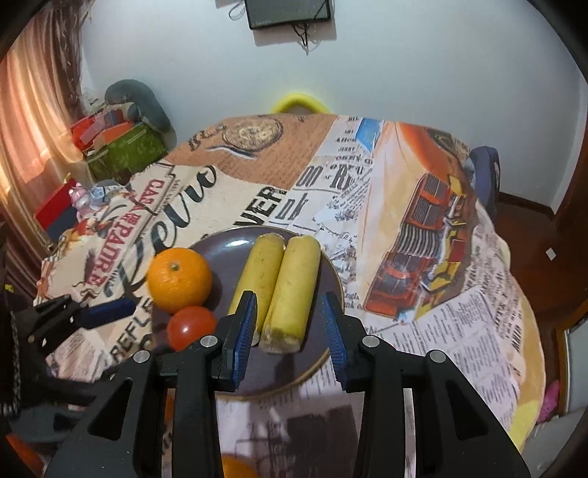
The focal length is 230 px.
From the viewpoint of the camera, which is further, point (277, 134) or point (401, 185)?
point (277, 134)

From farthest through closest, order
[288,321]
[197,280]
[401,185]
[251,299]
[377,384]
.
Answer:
[401,185] > [197,280] > [288,321] > [251,299] > [377,384]

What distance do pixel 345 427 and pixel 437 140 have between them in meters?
0.492

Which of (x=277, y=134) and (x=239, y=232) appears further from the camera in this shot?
(x=277, y=134)

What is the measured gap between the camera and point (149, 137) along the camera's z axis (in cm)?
121.9

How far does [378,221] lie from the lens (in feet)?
0.861

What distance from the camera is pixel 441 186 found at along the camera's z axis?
28.9 centimetres

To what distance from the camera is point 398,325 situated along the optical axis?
183mm

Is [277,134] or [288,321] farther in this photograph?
[277,134]

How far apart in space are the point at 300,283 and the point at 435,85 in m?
1.242

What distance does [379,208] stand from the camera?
272 mm

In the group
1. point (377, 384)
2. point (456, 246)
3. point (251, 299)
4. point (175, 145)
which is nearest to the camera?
point (377, 384)

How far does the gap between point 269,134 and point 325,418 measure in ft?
1.610

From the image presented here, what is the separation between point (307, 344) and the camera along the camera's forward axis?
177mm

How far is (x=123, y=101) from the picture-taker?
38.11 inches

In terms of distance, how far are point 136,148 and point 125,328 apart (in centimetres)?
141.7

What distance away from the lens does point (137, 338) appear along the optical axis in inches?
7.84

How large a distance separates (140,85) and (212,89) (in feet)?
1.703

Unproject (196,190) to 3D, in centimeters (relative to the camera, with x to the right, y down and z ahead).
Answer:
(-15.2, -8.9, 35.1)

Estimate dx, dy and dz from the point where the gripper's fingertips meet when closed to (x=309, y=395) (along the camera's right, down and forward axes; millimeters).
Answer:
(17, 88, 27)

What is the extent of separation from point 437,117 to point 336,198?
1114mm

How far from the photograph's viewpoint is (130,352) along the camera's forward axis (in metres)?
0.187

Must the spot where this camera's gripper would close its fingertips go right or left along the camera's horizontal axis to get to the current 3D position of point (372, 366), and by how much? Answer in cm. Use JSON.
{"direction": "right", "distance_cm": 2.7}

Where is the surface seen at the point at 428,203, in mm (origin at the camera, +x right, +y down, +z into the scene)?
(199, -56, 273)

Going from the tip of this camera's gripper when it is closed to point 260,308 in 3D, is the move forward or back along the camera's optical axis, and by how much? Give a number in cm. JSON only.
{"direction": "forward", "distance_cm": 5.3}

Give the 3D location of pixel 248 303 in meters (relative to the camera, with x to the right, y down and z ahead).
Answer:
(-0.019, 0.029, 0.106)

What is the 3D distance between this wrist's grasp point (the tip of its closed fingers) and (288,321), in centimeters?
5.1
